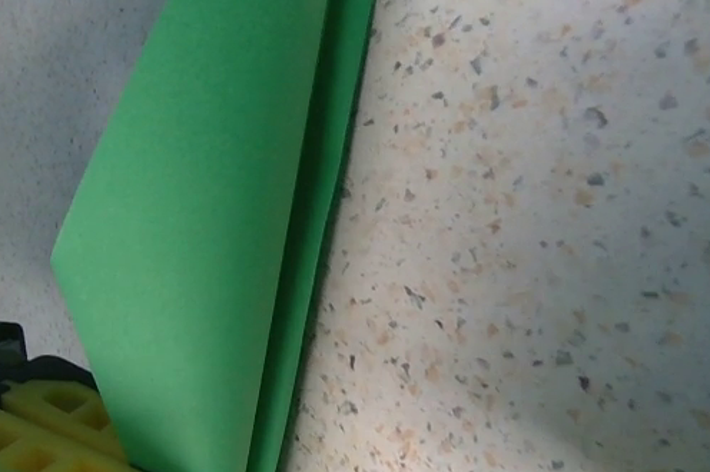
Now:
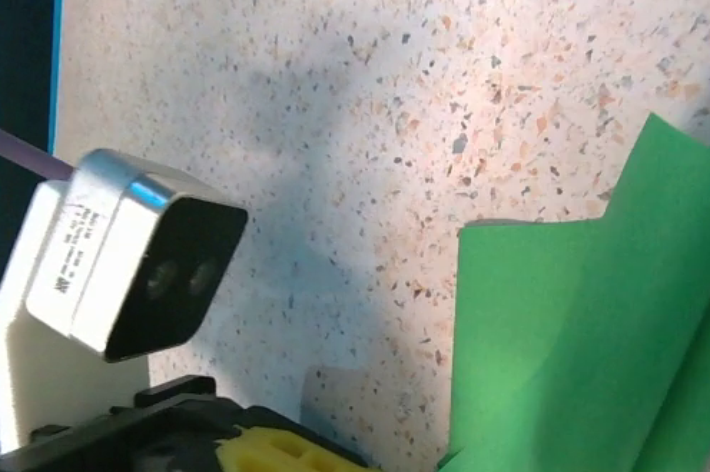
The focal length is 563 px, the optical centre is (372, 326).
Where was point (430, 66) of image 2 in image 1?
out of view
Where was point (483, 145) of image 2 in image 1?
out of view
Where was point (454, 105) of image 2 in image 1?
out of view
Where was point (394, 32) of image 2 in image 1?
out of view
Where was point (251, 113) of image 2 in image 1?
[86, 4]
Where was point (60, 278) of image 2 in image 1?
out of view
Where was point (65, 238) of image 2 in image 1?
out of view
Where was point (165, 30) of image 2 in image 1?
out of view
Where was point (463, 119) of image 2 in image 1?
out of view
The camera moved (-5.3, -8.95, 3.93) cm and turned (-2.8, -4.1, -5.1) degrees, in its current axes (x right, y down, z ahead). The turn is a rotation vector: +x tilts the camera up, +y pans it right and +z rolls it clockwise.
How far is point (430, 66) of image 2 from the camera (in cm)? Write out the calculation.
Match in image 1: out of view, so can't triangulate
Estimated depth: about 14.8 cm
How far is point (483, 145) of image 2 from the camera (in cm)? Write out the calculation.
Match in image 1: out of view, so can't triangulate
Estimated depth: about 13.5 cm
